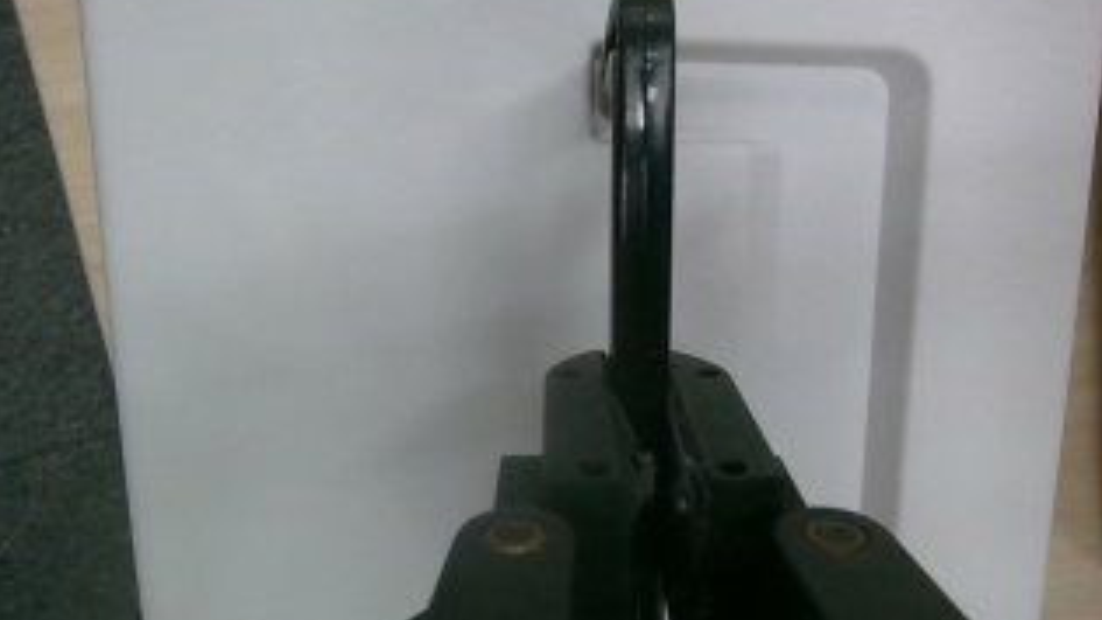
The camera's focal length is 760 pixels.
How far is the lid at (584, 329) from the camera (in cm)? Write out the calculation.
True span ≈ 22.1 cm
Edge pixels: (113, 329), (1068, 329)
Span in pixels = 1068 − 113 = 955 px
Depth = focal length × true span ÷ span in pixels = 760 × 22.1 ÷ 955 = 17.6 cm
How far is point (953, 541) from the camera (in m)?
0.187
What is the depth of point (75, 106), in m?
0.166
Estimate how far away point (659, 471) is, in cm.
9.3
